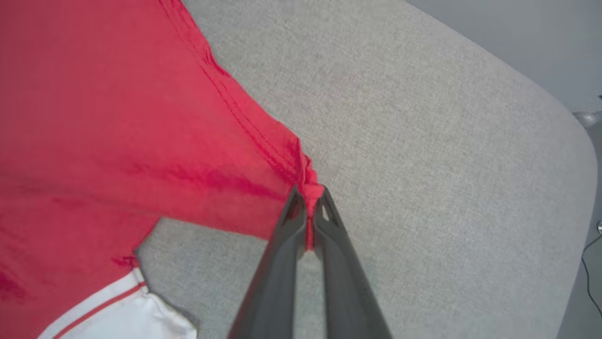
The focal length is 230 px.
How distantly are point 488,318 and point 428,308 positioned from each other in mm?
65

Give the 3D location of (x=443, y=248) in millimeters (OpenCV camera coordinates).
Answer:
(123, 69, 195)

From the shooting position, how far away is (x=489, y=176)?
0.689 feet

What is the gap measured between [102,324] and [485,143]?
347 mm

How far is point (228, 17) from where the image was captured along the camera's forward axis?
0.19m

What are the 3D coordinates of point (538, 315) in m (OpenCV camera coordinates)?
(0.229, 0.142, 0.207)

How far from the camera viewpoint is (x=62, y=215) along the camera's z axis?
0.15 m

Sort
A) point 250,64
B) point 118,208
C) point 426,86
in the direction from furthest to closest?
point 426,86
point 250,64
point 118,208

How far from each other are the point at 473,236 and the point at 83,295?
0.31m

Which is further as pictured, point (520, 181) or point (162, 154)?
point (520, 181)

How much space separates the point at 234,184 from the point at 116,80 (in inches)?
4.58

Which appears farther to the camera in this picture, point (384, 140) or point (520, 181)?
point (520, 181)

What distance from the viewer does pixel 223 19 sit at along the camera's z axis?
188 mm

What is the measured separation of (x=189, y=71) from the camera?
17.5cm

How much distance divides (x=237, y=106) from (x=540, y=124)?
304 mm

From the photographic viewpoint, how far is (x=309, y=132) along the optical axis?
187 mm

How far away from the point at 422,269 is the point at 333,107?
154 millimetres

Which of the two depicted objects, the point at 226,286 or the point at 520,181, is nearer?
the point at 226,286

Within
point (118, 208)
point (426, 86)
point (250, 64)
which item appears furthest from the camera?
point (426, 86)

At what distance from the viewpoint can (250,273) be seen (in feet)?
0.56

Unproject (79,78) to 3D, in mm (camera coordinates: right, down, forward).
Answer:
(-162, -65, 163)

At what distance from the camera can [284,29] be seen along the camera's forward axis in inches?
7.73

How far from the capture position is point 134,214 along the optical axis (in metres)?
0.16
